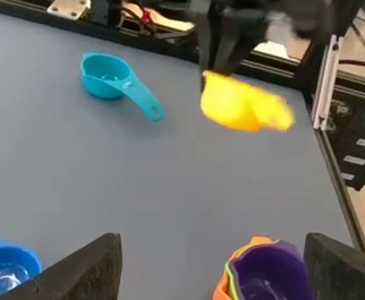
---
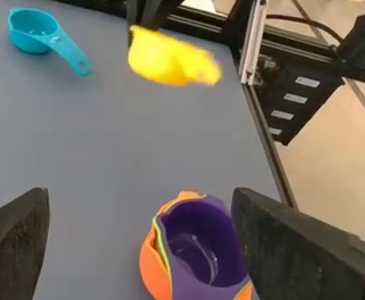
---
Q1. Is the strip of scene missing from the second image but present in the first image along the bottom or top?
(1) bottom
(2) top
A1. 2

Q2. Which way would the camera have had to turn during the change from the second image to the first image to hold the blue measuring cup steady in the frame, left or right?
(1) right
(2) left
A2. 1

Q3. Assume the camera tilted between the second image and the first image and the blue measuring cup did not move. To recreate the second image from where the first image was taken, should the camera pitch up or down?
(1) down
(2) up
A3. 1

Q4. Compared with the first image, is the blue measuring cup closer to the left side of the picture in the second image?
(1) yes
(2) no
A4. 1

